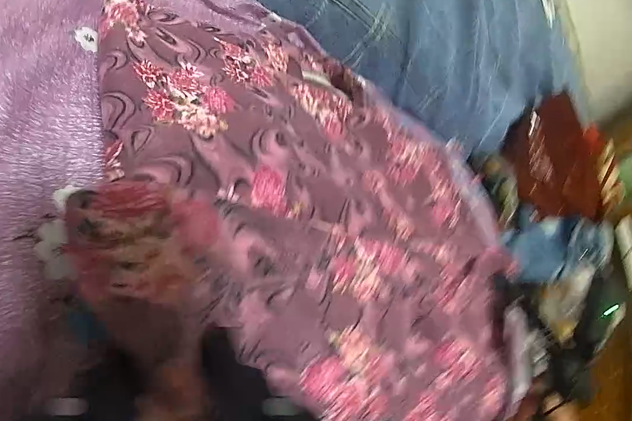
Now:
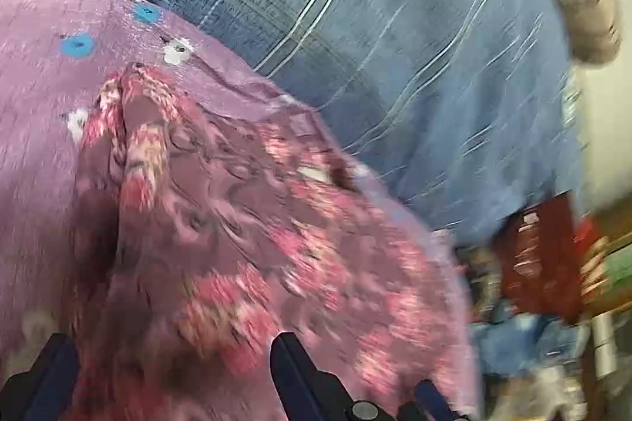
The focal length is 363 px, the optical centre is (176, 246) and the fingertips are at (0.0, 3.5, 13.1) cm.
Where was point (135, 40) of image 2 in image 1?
out of view
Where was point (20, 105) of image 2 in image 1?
[29, 25]
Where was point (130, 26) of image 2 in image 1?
out of view
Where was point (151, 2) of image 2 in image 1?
out of view
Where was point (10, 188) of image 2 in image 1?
[29, 84]
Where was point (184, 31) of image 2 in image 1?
out of view
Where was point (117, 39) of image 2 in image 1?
out of view
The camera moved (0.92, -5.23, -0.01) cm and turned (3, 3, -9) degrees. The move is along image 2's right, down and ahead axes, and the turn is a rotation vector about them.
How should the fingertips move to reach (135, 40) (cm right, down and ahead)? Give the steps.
Match in image 1: out of view, so can't triangulate
Estimated depth ~ 21.1 cm
Right of the camera ~ -2.7 cm
Down from the camera ~ -13.6 cm
Offset = (right, down, depth) - fingertips = (-2.7, -13.6, 21.1) - (0.0, 3.5, 13.1) = (-2.7, -17.1, 8.0) cm
Would closing now pinch that exact spot? no
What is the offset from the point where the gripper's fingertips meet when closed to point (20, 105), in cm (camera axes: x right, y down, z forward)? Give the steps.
Match in image 1: (29, 25)
Lens distortion: too large to triangulate
Estimated depth ~ 16.0 cm
Right of the camera ~ -7.8 cm
Down from the camera ~ -7.0 cm
Offset = (right, down, depth) - fingertips = (-7.8, -7.0, 16.0) - (0.0, 3.5, 13.1) = (-7.8, -10.5, 2.9) cm
Would closing now pinch that exact spot? no
